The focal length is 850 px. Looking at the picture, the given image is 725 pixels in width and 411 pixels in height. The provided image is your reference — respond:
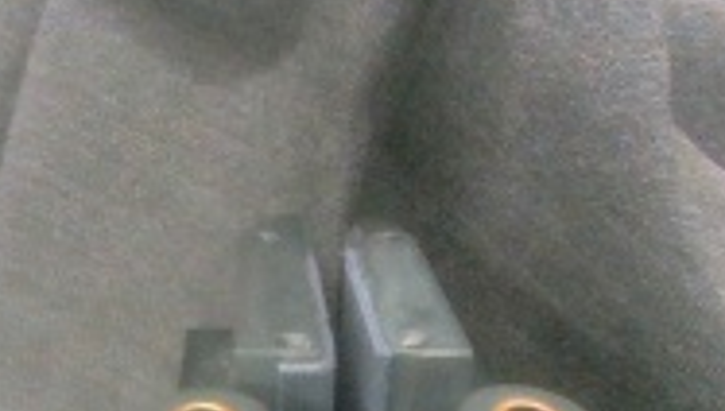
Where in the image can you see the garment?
(622,110)

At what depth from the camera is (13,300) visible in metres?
0.14

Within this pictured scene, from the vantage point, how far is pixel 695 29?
16.2cm

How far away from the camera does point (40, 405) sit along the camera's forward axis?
5.38 inches

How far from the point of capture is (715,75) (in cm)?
16.0

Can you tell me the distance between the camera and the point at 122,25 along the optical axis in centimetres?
14.9
